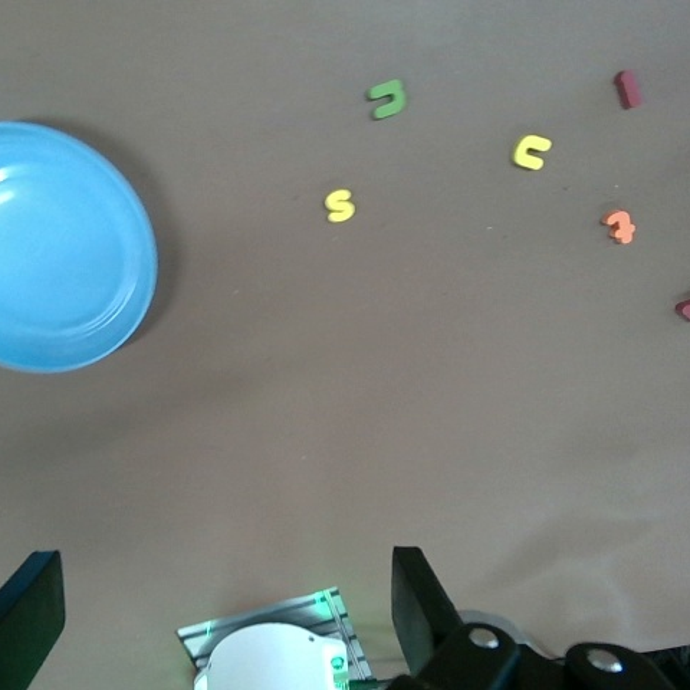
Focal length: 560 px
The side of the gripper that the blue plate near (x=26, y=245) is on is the left.
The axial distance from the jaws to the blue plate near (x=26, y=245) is 29.8 cm.
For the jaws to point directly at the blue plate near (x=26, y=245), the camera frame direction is up.
